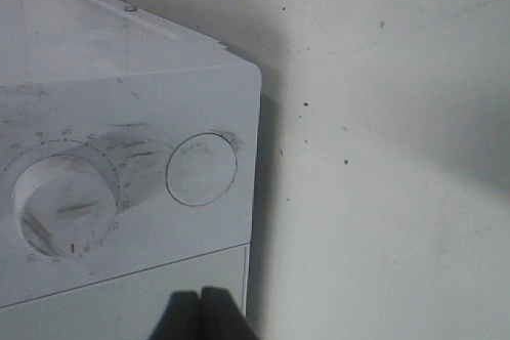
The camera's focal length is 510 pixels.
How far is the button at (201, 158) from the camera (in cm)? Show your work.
Real size: about 3.4 cm
Edges: (201, 133), (201, 205)
Size in the image = 205 - 133 = 72 px
Distance = focal length * real size / size in the image = 510 * 3.4 / 72 = 24.1 cm
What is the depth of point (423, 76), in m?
0.163
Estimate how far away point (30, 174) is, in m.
0.193
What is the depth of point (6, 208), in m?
0.199
